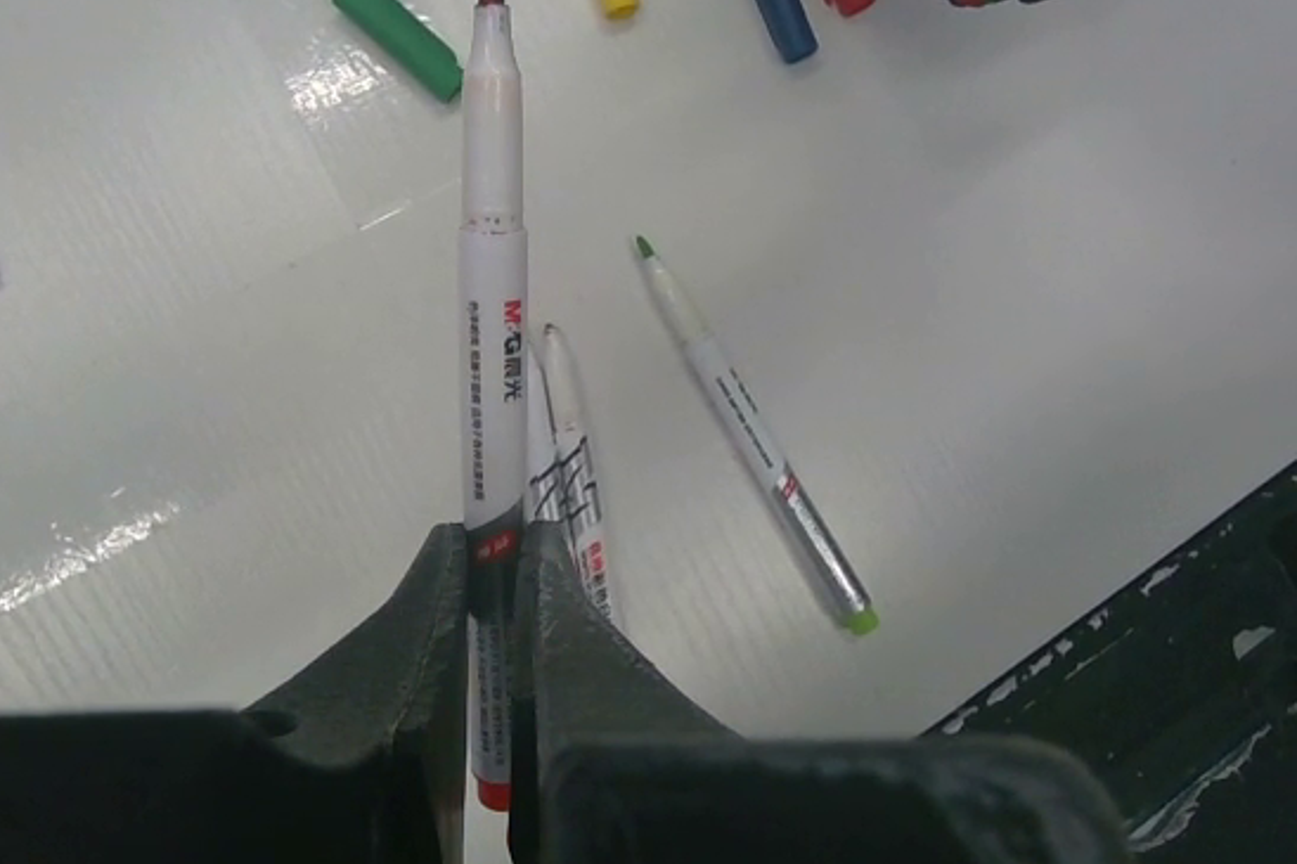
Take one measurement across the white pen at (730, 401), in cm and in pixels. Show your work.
Real size ≈ 13.6 cm
Edges: (635, 239), (867, 632)
Size in the image = √((867 - 635)² + (632 - 239)²) = 456 px
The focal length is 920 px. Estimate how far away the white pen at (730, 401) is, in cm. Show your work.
Depth = focal length · real size / size in the image = 920 · 13.6 / 456 = 27.4 cm
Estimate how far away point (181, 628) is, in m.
0.240
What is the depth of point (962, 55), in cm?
30.3
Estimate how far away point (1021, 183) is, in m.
0.304
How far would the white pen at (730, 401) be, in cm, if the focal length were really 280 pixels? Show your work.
Depth = focal length · real size / size in the image = 280 · 13.6 / 456 = 8.4 cm
